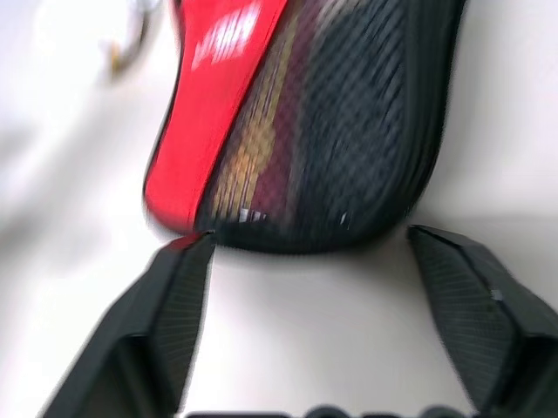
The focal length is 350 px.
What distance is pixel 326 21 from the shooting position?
120 mm

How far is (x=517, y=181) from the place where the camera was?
9.4 cm

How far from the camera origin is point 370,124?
4.01 inches

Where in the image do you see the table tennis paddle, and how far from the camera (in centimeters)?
(261, 165), 12.1 centimeters

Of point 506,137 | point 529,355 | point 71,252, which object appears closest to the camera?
point 529,355

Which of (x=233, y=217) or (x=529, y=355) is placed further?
(x=233, y=217)

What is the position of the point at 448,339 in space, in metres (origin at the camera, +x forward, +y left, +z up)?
(0.082, -0.041, -0.031)

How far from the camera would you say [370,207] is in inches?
3.76

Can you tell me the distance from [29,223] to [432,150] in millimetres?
270

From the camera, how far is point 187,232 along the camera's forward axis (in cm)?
13.1

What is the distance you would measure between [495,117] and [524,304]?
0.203 feet

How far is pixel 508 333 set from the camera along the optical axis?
61 mm

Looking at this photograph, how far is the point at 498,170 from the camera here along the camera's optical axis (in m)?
0.097

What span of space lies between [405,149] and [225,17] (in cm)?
10.2

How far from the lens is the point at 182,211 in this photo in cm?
13.3

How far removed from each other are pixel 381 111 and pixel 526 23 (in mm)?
52

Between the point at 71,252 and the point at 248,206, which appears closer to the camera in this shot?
the point at 248,206

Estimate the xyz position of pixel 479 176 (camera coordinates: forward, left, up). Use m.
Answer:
(0.099, -0.059, 0.010)
